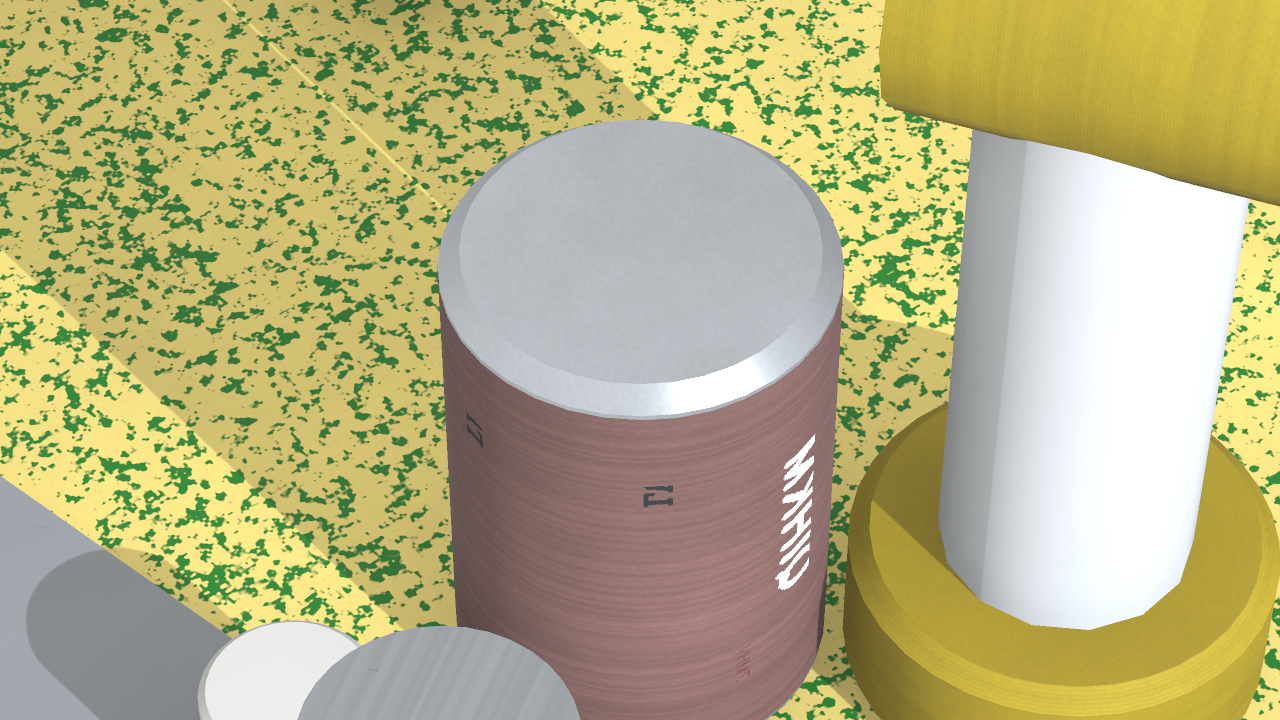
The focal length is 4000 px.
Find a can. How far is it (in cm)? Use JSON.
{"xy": [644, 416], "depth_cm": 70.4}
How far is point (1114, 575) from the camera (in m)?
0.75
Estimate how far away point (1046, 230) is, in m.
0.69
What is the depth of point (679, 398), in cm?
70.4
